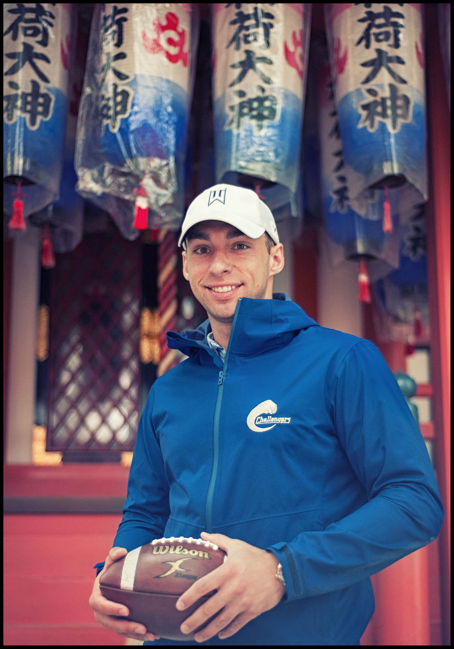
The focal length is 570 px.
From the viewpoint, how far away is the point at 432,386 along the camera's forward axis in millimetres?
3178

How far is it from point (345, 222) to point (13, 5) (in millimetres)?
1940

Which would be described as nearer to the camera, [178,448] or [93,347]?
[178,448]

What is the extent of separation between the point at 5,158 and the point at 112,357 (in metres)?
1.87

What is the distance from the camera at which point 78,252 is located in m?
4.21

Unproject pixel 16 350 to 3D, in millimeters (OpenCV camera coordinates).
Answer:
(-1505, 186, 4105)

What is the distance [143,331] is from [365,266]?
1734 millimetres

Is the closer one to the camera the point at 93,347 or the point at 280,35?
the point at 280,35

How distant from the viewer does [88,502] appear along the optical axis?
313 cm

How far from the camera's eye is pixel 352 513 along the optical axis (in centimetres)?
123

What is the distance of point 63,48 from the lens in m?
2.79

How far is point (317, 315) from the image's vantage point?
439 cm

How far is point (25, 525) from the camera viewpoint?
3.06 meters

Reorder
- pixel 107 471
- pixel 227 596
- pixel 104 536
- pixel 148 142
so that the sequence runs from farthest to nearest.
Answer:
pixel 107 471 > pixel 104 536 > pixel 148 142 > pixel 227 596

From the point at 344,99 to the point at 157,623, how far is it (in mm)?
2338

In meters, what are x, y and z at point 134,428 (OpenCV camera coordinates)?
(-0.65, 0.74, 4.05)

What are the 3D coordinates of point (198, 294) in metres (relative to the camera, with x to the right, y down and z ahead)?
(-0.08, -0.08, 1.59)

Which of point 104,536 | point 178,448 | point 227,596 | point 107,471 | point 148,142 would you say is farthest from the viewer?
point 107,471

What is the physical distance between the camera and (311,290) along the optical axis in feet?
14.5

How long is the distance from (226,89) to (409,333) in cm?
245

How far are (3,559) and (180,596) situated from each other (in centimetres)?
210

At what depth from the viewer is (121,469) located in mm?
3566
